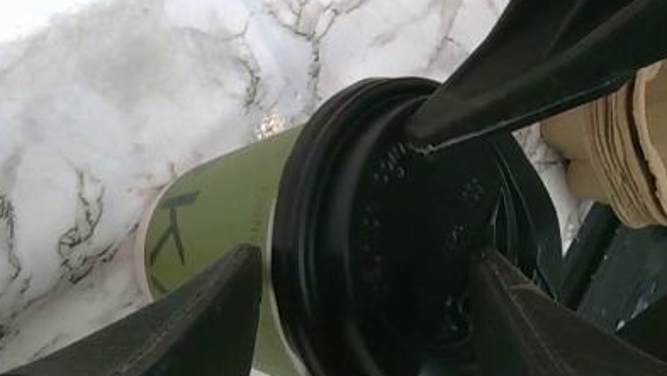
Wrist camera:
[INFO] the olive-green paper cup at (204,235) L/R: left
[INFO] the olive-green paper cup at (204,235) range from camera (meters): 0.188
